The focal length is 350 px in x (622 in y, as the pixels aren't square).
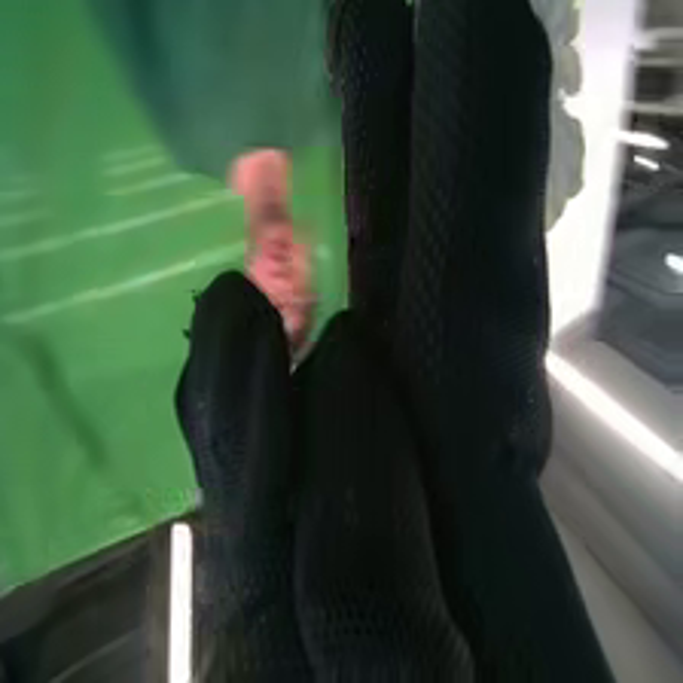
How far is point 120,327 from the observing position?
102.0cm

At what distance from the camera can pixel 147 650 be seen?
1.794m

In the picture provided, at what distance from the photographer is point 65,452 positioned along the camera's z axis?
3.415 ft

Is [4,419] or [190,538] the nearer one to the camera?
[4,419]

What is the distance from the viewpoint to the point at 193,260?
3.431ft

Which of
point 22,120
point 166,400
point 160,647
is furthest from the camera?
point 160,647

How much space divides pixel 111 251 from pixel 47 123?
21.5cm

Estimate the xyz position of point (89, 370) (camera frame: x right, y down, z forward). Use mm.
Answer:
(-761, 53, 1017)

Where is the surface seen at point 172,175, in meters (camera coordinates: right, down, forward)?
(-0.488, -0.259, 0.965)

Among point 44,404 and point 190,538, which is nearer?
point 44,404

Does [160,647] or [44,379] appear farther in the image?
[160,647]

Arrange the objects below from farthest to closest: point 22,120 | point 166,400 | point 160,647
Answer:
point 160,647 → point 166,400 → point 22,120

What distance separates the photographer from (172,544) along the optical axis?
2.040 m

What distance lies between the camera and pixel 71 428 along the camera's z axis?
40.67 inches

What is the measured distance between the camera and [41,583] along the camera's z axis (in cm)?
201.5

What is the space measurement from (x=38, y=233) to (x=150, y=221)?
269 millimetres

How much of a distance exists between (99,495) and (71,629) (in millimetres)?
1194

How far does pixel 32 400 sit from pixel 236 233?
635 mm

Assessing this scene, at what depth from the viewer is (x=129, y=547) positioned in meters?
2.118

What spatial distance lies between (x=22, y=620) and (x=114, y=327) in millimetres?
1689

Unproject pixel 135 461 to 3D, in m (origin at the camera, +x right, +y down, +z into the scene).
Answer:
(-0.692, 0.229, 1.129)

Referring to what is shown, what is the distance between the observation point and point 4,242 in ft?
2.907

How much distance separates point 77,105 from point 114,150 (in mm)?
92
